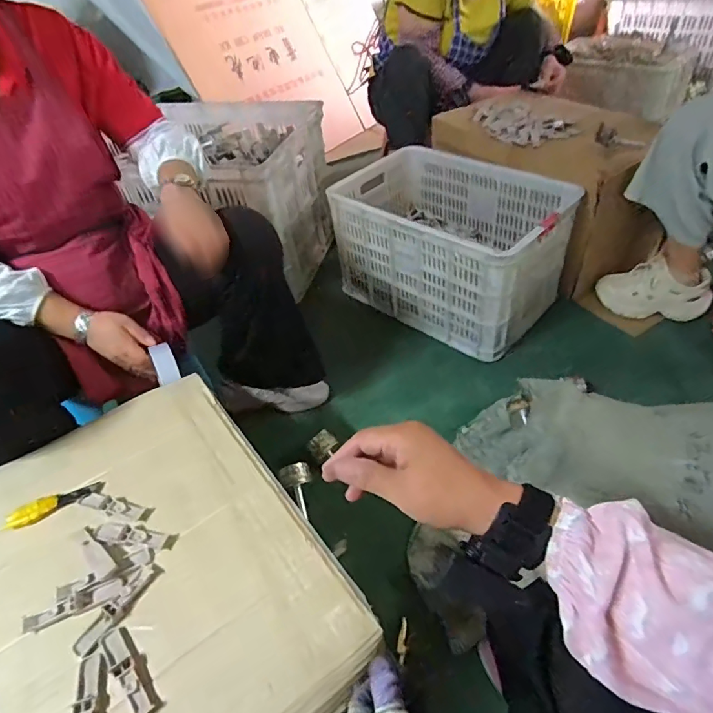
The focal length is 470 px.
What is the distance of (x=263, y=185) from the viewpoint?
3.628 feet

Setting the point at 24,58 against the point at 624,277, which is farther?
the point at 624,277

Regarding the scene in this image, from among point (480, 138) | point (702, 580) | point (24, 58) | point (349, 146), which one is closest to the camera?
point (702, 580)

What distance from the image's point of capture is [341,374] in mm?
1097

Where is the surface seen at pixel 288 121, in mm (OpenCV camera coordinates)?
(-198, -688, 1408)

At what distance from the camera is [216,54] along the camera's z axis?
1.806m

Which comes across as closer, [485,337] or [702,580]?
[702,580]

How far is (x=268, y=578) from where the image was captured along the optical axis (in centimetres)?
53.5

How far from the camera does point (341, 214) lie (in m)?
1.166

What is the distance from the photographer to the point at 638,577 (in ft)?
0.890

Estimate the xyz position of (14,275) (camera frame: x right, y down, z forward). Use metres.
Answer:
(-0.536, -0.126, 0.764)

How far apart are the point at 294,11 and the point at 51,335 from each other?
1878 mm

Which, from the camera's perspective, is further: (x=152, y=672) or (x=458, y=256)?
(x=458, y=256)

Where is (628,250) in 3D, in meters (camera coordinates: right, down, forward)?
(0.684, -0.264, 1.171)

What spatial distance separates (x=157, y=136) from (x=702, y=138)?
96.9 cm

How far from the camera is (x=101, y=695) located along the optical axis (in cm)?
46.0

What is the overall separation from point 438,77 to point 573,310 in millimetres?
847

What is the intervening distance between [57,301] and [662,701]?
904 mm

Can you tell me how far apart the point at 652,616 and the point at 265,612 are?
38.6 centimetres

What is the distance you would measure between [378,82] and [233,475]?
1496mm

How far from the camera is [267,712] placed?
1.436 ft

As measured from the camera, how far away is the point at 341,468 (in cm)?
35.0

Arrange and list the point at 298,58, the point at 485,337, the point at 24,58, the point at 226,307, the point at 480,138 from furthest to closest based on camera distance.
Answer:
the point at 298,58 > the point at 480,138 > the point at 485,337 > the point at 226,307 > the point at 24,58
